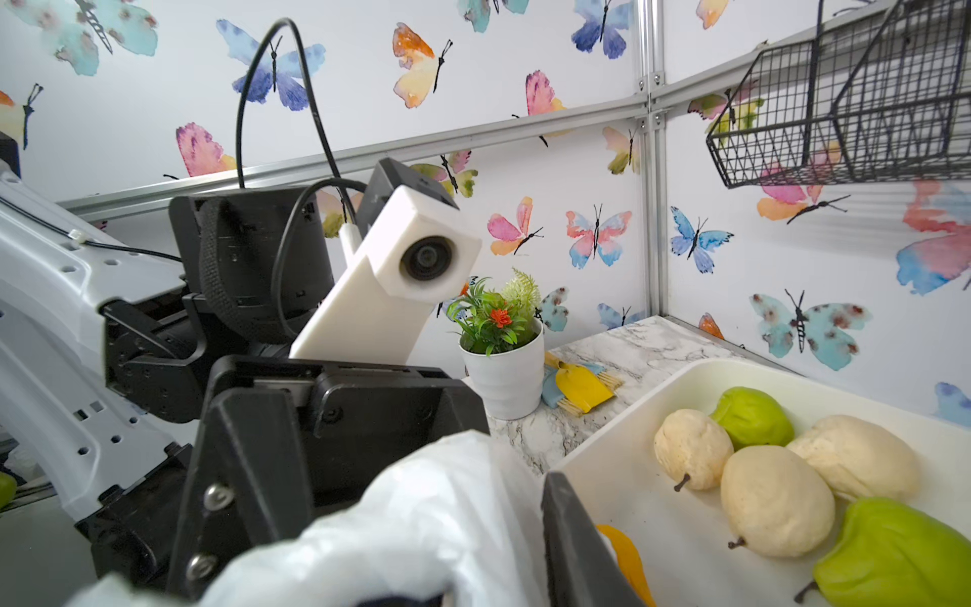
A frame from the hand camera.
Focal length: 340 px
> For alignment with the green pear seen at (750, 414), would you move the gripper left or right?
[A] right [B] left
A
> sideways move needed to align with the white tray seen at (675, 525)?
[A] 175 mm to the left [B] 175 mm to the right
B
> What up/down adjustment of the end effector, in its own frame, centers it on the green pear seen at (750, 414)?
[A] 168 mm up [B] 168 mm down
B
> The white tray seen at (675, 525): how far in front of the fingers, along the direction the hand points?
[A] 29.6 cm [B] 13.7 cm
B
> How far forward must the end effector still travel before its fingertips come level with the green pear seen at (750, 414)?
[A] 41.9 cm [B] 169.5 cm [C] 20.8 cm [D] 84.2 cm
C
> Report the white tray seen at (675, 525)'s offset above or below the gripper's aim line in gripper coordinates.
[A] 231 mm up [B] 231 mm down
B
